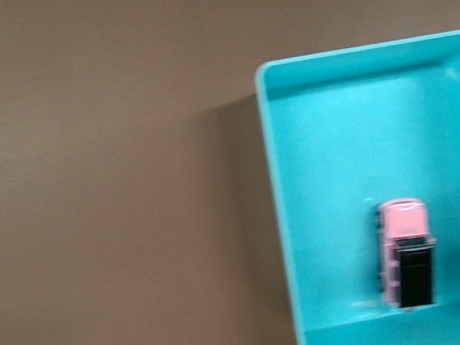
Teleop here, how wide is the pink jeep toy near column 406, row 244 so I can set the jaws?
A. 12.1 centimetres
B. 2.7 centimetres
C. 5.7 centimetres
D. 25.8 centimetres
C.
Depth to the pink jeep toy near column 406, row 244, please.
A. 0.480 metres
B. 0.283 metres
A.
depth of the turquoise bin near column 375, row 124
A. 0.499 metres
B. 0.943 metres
A.
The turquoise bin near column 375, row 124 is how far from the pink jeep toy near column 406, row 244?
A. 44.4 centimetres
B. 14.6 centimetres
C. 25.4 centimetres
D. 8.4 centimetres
B.
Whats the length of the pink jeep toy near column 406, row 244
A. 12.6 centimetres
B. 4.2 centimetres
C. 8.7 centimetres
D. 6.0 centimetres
A.
